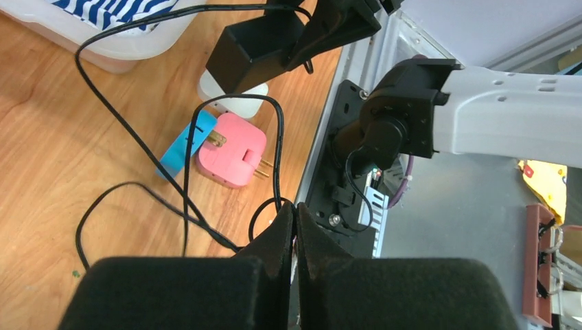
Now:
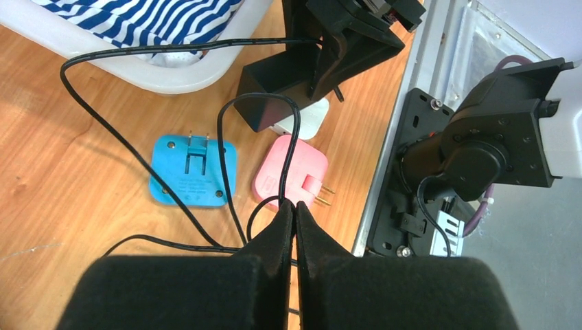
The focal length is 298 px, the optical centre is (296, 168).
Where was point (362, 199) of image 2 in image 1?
[298, 174]
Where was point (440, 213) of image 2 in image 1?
[368, 188]
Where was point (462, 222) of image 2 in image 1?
[387, 196]
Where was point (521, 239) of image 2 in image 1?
[435, 211]
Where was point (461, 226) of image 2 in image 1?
[386, 200]
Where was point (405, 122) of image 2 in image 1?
[337, 108]
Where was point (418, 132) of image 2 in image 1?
[348, 117]
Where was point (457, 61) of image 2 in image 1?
[383, 59]
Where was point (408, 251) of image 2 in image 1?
[338, 218]
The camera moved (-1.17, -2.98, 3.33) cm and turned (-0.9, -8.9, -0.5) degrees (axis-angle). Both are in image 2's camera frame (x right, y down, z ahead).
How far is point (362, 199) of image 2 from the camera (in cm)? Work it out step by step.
Match in image 1: (298, 174)
Lens distortion: small
Without the rotation = (298, 174) rotated by (0.9, 8.9, 0.5) degrees = (345, 170)
Disparity in y = 170 − 199 = -29 px
Pixels from centre = 170 − 168 = 2 px
Depth = (focal length × move down − pixels from centre × move ahead) ÷ disparity = (298 × (-2.98) − 2 × 3.33) ÷ (-29) = (-888.04 − 6.66) ÷ (-29) = -894.7 ÷ (-29) = 30.9 cm
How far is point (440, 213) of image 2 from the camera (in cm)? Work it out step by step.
Match in image 1: (368, 188)
Lens distortion: small
Without the rotation = (368, 188) rotated by (0.9, 8.9, 0.5) degrees = (419, 185)
Disparity in y = 185 − 213 = -28 px
Pixels from centre = 185 − 168 = 17 px
Depth = (focal length × move down − pixels from centre × move ahead) ÷ disparity = (298 × (-2.98) − 17 × 3.33) ÷ (-28) = (-888.04 − 56.61) ÷ (-28) = -944.65 ÷ (-28) = 33.7 cm
